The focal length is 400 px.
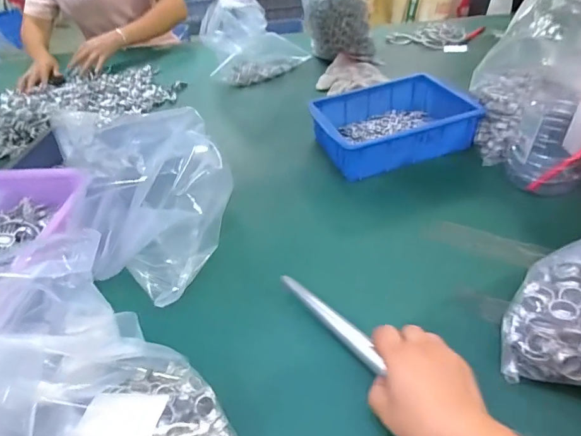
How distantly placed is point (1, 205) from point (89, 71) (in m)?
0.603

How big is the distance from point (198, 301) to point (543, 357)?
1.159 ft

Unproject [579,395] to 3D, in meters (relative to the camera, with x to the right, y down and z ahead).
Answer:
(0.263, 0.161, 0.370)

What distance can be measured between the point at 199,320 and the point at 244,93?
64.0 centimetres

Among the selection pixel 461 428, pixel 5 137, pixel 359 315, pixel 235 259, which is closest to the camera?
pixel 461 428

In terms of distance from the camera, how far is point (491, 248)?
51.9cm

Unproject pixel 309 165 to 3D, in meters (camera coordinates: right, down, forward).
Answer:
(0.032, -0.092, 0.691)

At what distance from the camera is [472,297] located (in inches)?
18.22

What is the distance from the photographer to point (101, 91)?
0.944m

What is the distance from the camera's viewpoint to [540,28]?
1.769 ft

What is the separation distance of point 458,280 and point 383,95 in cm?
40.1

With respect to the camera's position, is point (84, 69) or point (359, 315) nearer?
point (359, 315)

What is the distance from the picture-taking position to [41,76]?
1.039 metres

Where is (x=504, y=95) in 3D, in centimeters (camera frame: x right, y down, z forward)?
(33.1, -18.9, 61.7)

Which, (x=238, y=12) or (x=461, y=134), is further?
(x=238, y=12)

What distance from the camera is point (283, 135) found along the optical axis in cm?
80.1

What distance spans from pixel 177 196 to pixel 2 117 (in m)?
0.682

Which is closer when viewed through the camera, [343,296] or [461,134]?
[343,296]

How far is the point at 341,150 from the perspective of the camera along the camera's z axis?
0.616m

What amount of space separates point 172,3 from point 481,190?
1.025 metres

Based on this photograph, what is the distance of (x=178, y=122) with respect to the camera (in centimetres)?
46.9

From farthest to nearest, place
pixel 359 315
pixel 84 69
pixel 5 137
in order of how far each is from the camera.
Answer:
pixel 84 69 > pixel 5 137 > pixel 359 315

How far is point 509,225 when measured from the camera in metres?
0.549
